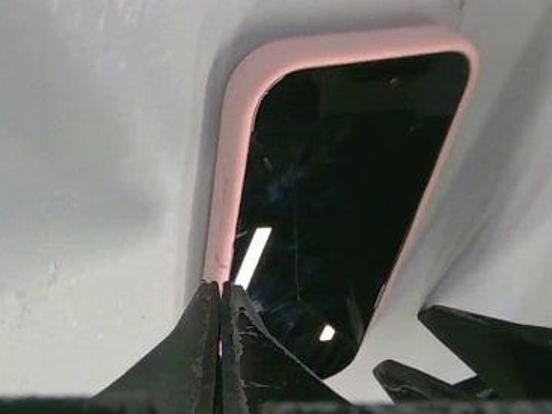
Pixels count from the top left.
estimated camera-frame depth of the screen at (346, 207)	175mm
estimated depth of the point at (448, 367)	352mm
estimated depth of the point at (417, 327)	292mm
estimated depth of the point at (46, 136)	122mm
